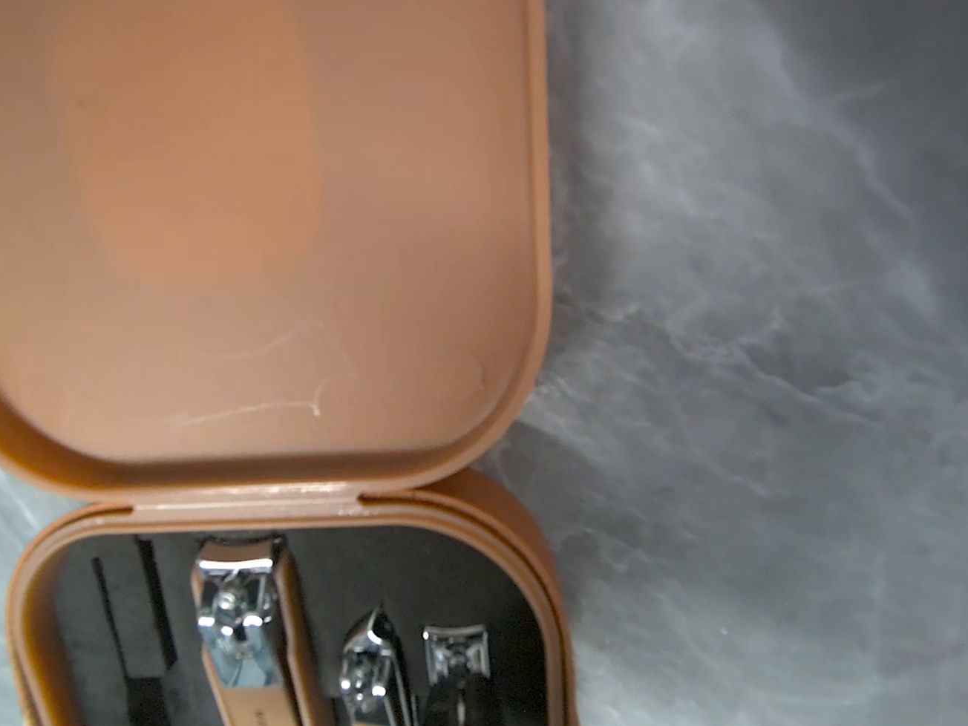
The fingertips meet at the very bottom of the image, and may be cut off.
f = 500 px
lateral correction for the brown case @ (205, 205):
left
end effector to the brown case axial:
2.2cm
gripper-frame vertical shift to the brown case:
up by 8.2cm
